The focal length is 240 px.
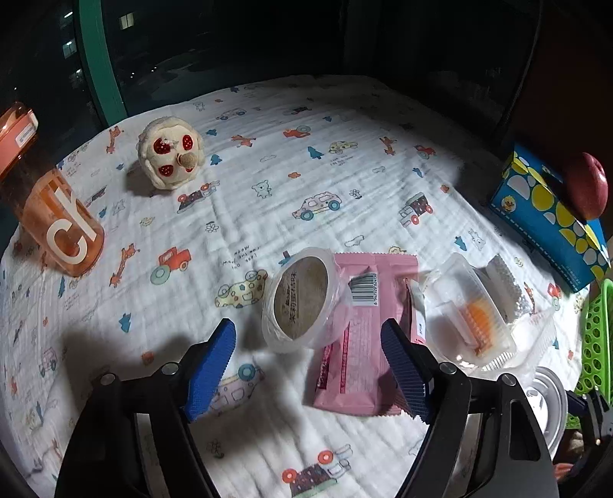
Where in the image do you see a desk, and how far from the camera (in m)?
(268, 183), 0.250 m

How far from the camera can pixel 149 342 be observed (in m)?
0.155

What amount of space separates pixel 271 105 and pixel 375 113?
19.8 centimetres

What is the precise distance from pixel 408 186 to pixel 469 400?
253 mm

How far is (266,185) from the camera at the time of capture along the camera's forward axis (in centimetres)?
24.7

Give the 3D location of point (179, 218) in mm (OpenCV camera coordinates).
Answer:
(-135, -45, 222)

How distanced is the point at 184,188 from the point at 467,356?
1.082 ft

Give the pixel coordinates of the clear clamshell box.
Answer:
[475, 310]

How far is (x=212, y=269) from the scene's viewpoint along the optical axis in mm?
192

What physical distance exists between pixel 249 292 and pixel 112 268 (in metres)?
0.162

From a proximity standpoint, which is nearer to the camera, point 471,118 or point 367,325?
point 367,325

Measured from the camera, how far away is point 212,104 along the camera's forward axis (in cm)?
35.1

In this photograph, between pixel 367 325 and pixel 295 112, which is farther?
pixel 295 112

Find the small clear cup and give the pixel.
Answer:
(303, 301)

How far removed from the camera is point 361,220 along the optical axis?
22.4 centimetres

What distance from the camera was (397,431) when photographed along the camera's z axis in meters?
0.127

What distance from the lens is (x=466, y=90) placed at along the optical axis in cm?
34.8

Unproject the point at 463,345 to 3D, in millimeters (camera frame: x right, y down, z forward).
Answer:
(118, 64, 140)

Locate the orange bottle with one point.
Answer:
(58,218)

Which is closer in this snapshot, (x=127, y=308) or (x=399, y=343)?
(x=399, y=343)

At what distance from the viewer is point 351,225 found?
22.0 cm

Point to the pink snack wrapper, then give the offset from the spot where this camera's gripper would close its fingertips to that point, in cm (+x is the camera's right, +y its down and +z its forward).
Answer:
[360, 337], offset (3.6, 1.6, 1.6)
